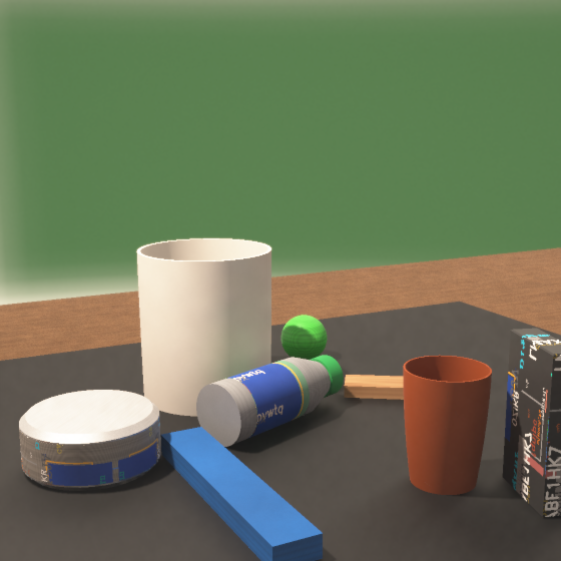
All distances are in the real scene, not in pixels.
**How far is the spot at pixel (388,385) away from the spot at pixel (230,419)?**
6.0 in.

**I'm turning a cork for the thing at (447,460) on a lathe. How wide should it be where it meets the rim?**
1.9 in.

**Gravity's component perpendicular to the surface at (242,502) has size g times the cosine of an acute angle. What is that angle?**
0 degrees.

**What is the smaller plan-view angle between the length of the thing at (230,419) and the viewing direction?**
42 degrees.

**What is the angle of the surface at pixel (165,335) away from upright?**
1 degree.

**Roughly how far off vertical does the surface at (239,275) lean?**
0 degrees.

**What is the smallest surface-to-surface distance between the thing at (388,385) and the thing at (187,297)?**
2.2 in.

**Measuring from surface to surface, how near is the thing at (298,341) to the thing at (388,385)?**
2.2 in.

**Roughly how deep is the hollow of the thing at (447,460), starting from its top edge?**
2.6 in.

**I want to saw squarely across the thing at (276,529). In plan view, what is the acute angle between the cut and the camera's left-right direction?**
27 degrees.

